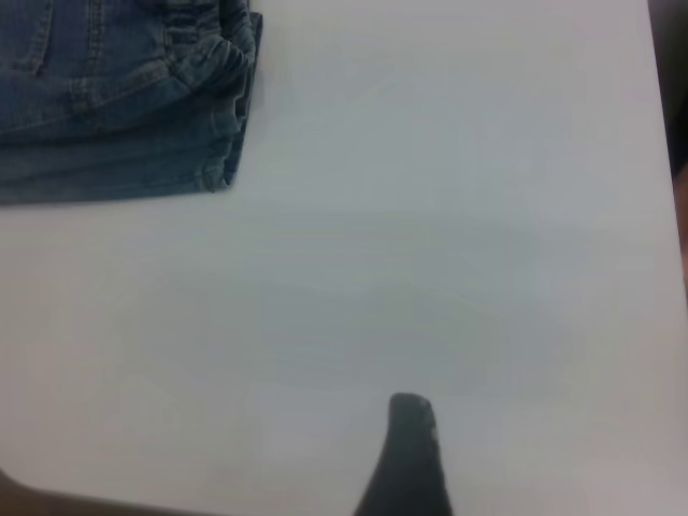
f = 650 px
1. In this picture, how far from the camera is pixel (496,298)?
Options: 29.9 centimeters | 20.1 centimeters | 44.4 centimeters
44.4 centimeters
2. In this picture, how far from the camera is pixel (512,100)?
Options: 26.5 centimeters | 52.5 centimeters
52.5 centimeters
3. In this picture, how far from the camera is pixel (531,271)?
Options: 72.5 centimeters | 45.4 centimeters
45.4 centimeters
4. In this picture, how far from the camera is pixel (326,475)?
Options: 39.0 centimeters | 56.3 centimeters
39.0 centimeters
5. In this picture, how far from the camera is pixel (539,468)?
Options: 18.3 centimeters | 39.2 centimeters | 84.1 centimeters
39.2 centimeters
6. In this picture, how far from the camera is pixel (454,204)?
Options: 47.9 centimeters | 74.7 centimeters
47.9 centimeters
